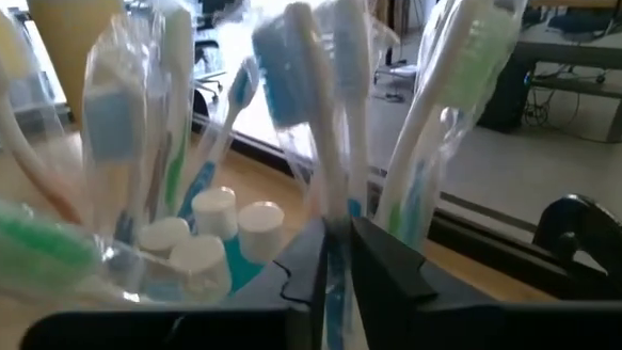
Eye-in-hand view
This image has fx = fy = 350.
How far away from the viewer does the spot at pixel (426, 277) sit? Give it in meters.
0.067 m
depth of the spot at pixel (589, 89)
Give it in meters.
2.290 m
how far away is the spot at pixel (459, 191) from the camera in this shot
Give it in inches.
71.8 in
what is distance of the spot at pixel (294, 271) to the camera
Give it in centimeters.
6.9 cm
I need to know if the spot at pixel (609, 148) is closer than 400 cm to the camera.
Yep
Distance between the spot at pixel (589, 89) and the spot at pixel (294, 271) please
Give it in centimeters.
296.1 cm
